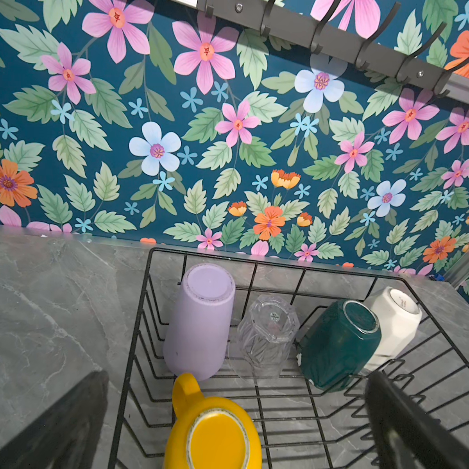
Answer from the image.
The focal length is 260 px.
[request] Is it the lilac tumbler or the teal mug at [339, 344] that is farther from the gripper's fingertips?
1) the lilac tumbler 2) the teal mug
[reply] 2
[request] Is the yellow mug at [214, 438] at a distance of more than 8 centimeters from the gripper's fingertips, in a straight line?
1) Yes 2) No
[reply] 1
